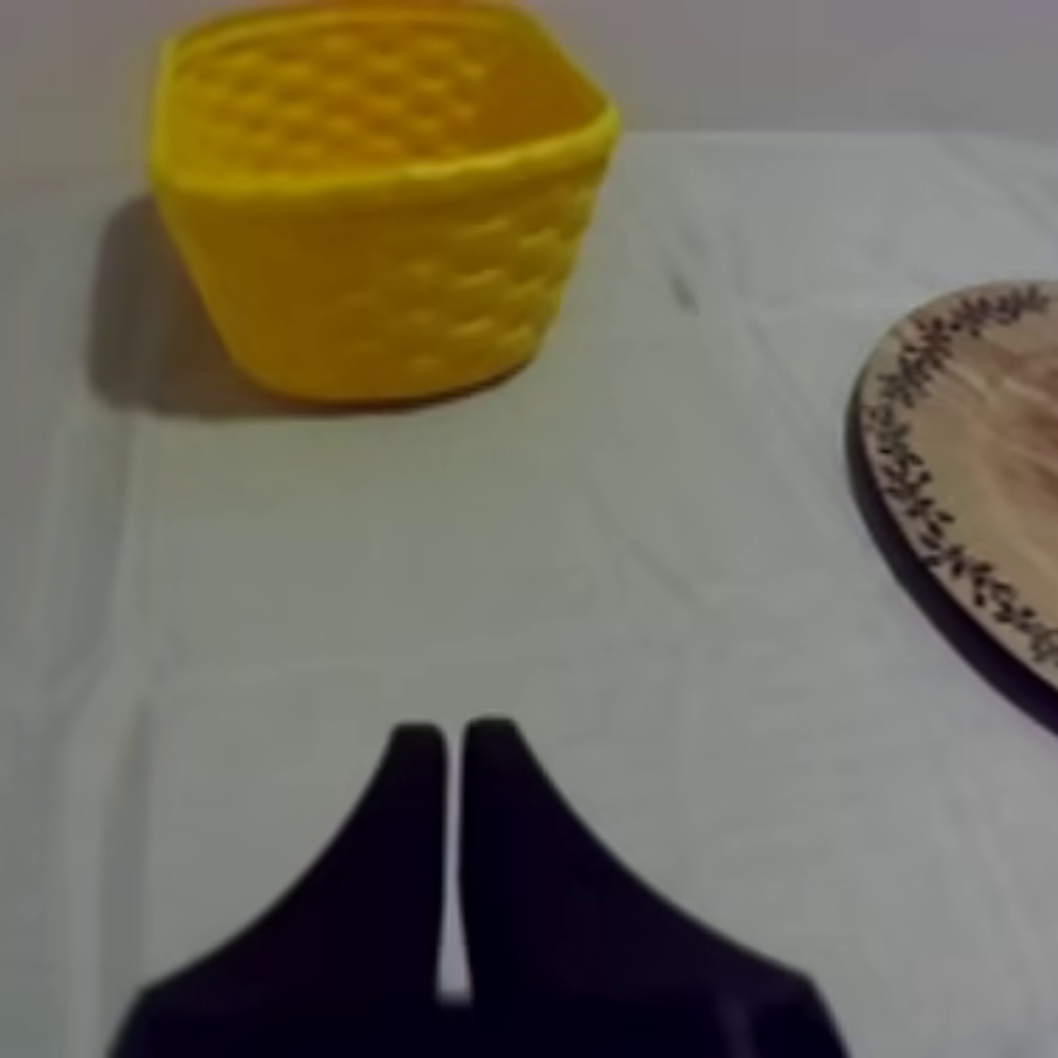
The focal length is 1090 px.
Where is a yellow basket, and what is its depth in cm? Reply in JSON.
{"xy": [381, 136], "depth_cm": 58.9}
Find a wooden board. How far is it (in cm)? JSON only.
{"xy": [1039, 384], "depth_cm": 46.5}
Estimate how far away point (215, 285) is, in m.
0.422
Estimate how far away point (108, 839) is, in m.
0.315
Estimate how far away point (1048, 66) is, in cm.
64.5
